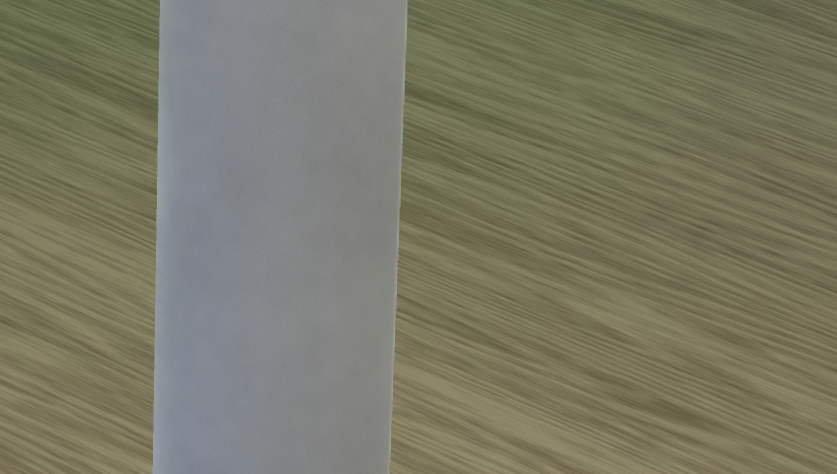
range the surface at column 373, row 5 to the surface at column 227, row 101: 5.5 cm
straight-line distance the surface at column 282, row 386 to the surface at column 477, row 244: 243.5 cm
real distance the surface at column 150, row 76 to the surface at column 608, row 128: 50.9 cm
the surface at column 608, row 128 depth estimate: 383.4 cm
